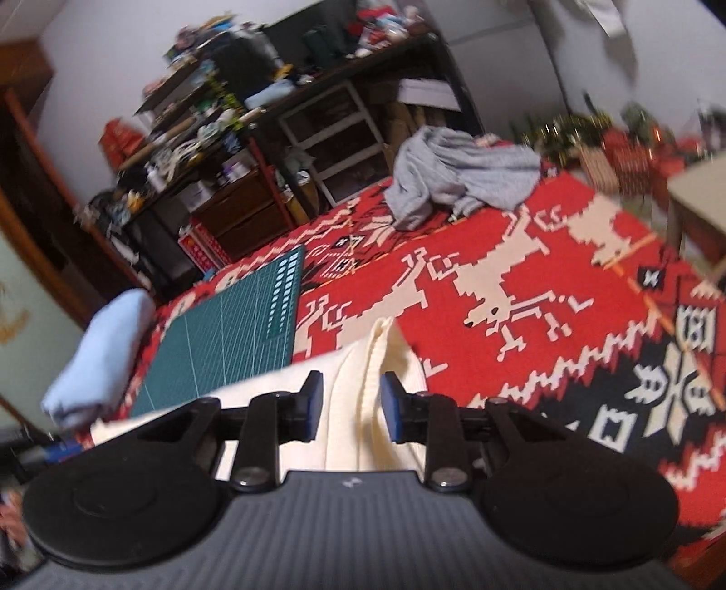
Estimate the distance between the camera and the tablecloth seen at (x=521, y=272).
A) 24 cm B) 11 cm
A
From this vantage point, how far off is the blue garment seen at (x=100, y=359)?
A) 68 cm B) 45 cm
B
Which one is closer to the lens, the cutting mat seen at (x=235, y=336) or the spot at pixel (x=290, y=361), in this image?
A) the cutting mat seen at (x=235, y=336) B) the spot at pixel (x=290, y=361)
B
